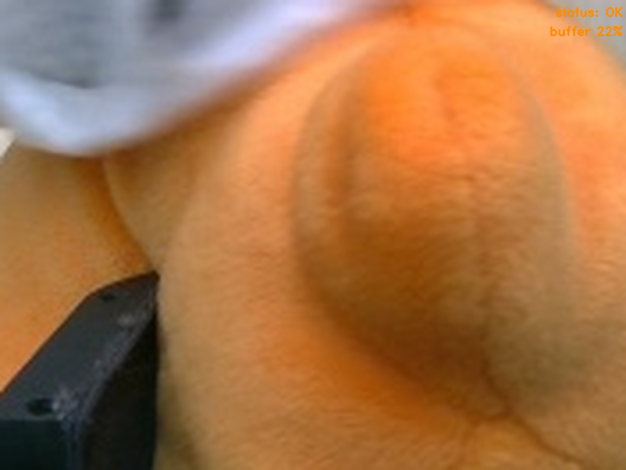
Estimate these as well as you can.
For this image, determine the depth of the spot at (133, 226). 3.6 inches
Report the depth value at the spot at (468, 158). 2.6 inches
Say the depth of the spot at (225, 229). 3.0 inches
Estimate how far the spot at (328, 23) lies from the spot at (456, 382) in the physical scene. 1.5 inches
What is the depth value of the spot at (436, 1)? 3.3 inches
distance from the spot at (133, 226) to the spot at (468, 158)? 1.7 inches
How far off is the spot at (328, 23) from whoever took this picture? 3.2 inches
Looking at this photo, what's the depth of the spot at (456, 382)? 2.7 inches
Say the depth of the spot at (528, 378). 2.7 inches
